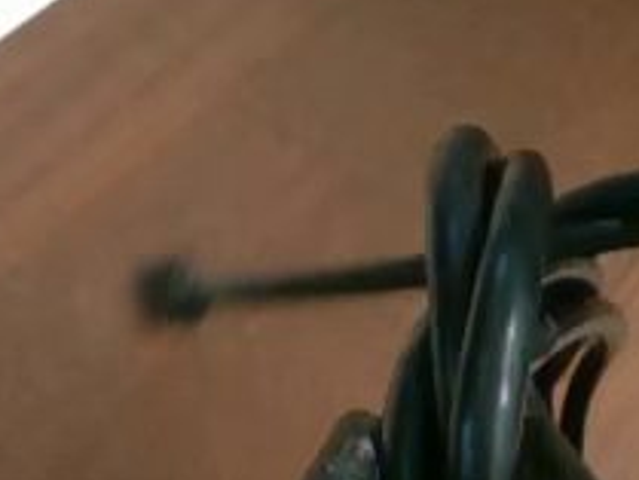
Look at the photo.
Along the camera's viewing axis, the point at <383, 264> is 526 mm out.
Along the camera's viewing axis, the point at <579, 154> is 543 mm out.
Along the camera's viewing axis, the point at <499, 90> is 576 mm out.
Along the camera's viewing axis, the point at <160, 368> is 519 mm out.
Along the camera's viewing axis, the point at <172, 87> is 617 mm out.
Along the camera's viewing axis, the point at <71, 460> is 502 mm out.
